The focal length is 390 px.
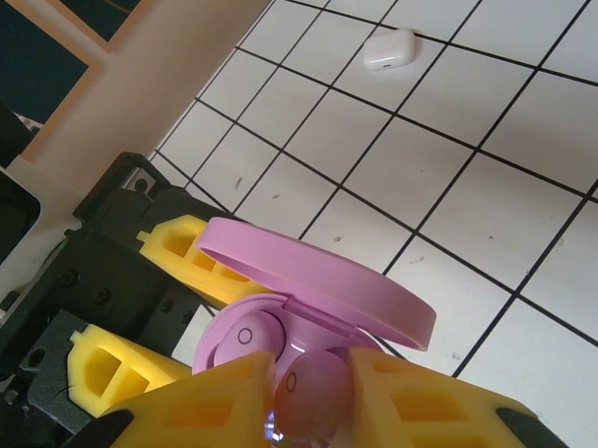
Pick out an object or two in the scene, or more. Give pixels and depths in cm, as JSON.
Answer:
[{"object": "seated earbud", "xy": [244, 339], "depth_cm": 10.2}, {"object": "small white charging case", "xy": [389, 49], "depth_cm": 44.0}]

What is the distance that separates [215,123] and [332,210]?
0.24m

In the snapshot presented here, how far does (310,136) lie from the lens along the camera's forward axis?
469 mm

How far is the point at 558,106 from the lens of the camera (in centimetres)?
35.2

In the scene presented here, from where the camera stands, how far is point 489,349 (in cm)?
30.8

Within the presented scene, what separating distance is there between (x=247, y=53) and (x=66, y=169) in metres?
0.33

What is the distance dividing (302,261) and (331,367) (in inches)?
0.97

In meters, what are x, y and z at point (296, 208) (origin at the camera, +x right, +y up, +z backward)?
(-0.003, 0.018, -0.441)

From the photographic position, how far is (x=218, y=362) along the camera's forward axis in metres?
0.10

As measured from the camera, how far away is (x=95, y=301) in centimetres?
14.3

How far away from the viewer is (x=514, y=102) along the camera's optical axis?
0.37 metres

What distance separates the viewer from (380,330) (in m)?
0.09

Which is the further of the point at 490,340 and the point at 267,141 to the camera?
the point at 267,141

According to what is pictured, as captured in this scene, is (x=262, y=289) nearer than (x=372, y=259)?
Yes

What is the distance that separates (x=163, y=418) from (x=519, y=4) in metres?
0.50

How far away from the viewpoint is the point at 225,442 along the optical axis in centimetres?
5.5

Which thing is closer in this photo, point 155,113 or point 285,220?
point 285,220

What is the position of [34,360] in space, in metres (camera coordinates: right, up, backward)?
(-0.082, -0.043, -0.120)
